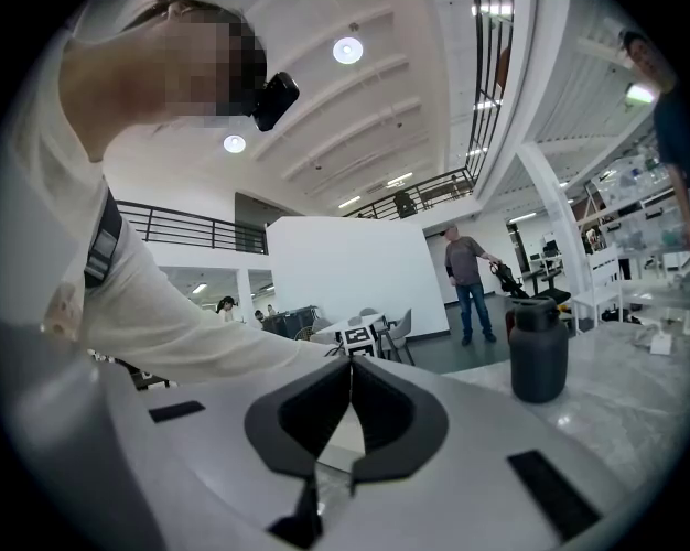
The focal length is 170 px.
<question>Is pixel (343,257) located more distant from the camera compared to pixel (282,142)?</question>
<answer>No.</answer>
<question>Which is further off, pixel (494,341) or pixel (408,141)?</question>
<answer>Pixel (408,141).</answer>
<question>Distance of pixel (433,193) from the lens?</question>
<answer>Approximately 416 cm.</answer>
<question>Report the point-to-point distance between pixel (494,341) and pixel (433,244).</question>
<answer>Approximately 361 cm.</answer>
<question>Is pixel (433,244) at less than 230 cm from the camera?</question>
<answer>No.</answer>
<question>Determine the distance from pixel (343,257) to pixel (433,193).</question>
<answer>Approximately 336 cm.</answer>
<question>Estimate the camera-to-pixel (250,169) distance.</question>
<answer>Approximately 462 cm.</answer>
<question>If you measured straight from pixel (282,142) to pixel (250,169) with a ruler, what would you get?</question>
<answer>Approximately 138 cm.</answer>
